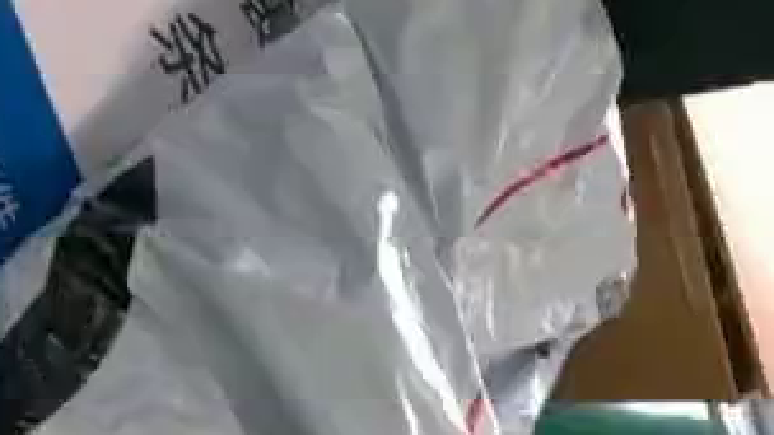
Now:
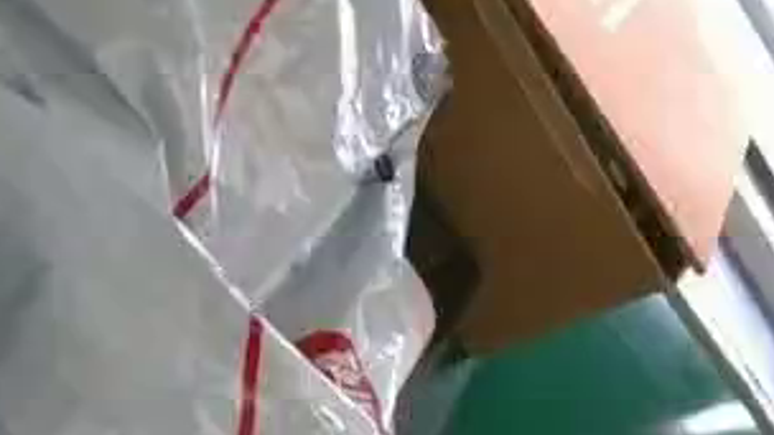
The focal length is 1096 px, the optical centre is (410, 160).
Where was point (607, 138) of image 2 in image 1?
[722, 269]
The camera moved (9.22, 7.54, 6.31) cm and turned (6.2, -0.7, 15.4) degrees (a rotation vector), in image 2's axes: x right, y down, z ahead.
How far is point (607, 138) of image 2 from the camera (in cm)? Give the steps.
Same point in image 1: (722, 269)
Lens distortion: small
Corrected for the turn = (722, 269) rotated by (-6.2, 0.7, -15.4) degrees = (774, 299)
Disparity in x = 774 − 607 = 167 px
Pixels from centre = 774 − 410 = 364 px
Depth = (focal length × move right − pixels from centre × move ahead) ÷ disparity = (1096 × 9.22 − 364 × 6.31) ÷ 167 = (10105.12 − 2296.84) ÷ 167 = 7808.28 ÷ 167 = 46.8 cm
